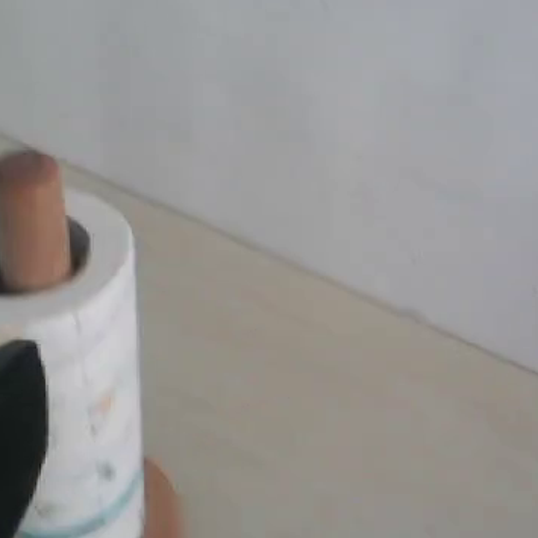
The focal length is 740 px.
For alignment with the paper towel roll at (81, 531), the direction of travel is left.
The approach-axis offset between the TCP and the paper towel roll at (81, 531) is 211 mm.
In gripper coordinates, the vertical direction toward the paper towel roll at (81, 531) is down.
